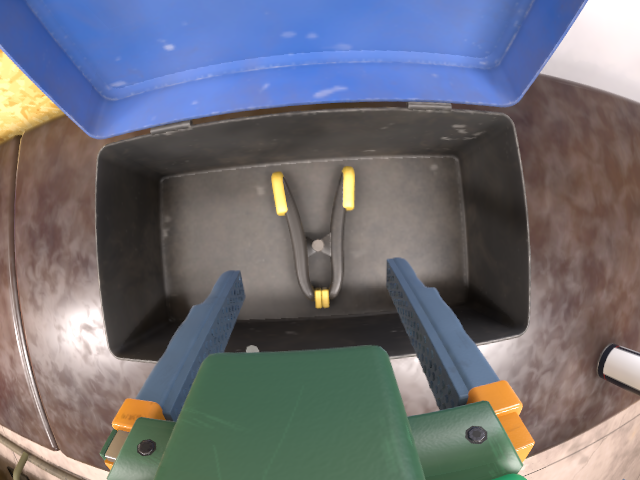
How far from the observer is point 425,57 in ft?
0.785

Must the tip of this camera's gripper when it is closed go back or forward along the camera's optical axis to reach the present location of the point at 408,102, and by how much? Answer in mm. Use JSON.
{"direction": "forward", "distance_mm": 68}

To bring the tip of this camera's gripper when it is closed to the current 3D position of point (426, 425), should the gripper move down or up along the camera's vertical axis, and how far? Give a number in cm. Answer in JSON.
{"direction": "down", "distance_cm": 1.6}

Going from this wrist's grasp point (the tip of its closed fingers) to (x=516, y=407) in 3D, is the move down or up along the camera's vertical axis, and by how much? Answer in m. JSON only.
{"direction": "down", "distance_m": 0.021}

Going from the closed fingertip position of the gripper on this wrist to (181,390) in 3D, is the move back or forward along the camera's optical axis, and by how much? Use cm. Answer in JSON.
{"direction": "back", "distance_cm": 8.7}

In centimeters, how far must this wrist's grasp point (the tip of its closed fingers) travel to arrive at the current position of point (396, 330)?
16.7

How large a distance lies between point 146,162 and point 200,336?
27.5cm

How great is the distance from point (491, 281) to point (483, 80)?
0.207m

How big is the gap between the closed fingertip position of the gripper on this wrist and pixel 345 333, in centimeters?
15.6

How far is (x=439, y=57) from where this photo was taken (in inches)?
9.39

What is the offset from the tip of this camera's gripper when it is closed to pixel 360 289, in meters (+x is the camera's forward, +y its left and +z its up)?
(0.189, -0.050, -0.036)

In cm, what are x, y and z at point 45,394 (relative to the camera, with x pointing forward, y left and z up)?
(36.4, 50.3, -28.3)

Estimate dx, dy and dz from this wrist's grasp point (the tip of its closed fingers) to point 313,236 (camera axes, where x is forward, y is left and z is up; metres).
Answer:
(0.190, 0.004, 0.025)

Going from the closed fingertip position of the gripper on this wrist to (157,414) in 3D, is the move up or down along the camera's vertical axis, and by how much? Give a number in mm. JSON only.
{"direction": "down", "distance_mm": 27}

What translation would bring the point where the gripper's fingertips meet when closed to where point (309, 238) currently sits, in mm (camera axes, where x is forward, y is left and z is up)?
(182, 9, 23)

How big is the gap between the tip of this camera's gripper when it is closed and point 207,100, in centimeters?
18.2

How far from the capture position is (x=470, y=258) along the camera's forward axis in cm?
34.8

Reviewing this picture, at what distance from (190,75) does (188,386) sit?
0.864 ft

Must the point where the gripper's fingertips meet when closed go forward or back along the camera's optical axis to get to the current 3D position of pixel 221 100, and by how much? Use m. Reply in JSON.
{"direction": "forward", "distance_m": 0.069}

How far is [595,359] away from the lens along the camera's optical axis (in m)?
0.355
